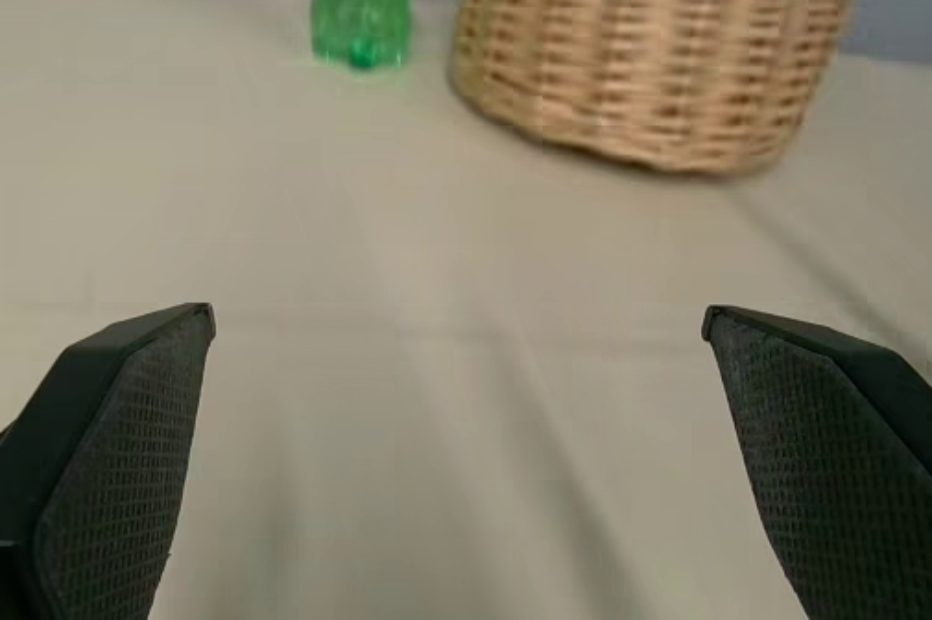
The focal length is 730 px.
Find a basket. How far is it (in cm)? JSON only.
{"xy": [650, 32], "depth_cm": 32.7}
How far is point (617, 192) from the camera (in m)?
0.35
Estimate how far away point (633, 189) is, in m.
0.35
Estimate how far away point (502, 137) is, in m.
0.38
